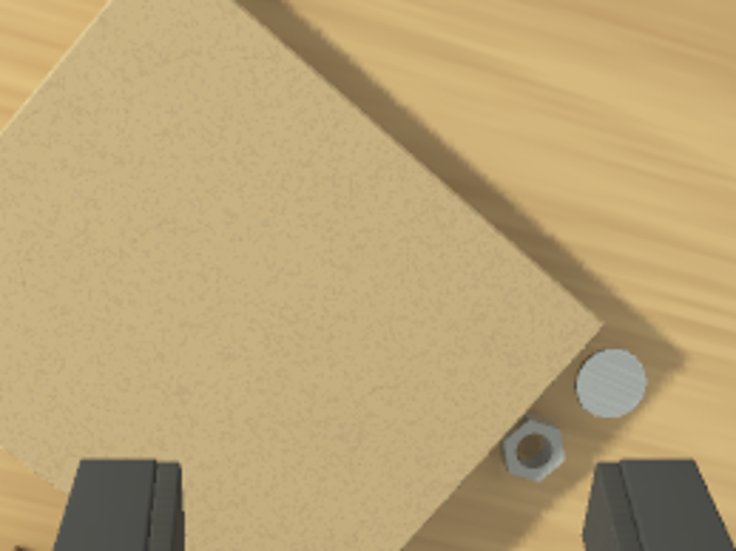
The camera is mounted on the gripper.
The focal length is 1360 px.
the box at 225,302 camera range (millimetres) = 340
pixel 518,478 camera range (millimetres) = 387
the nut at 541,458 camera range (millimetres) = 382
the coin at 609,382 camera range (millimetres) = 382
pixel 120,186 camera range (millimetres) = 330
